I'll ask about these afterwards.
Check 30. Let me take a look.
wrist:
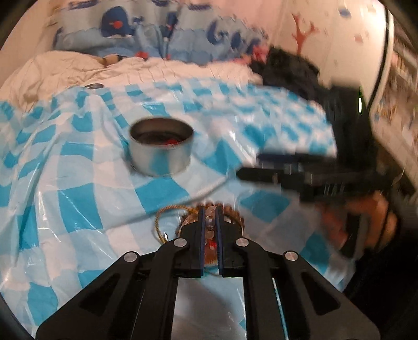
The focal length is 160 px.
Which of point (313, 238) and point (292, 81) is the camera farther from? Point (292, 81)
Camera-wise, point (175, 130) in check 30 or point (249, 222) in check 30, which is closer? Point (249, 222) in check 30
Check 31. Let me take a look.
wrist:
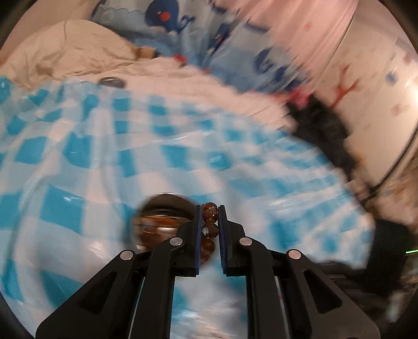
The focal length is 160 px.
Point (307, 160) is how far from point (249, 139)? About 35.6 cm
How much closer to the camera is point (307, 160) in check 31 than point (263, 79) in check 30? 20.9 cm
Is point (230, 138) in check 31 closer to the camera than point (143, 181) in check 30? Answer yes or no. No
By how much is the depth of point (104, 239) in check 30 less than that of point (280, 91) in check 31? 100.2 cm
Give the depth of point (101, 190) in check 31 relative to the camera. About 18.1 cm
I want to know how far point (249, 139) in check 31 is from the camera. About 48.2 cm
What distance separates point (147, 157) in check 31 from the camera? About 25.5 cm
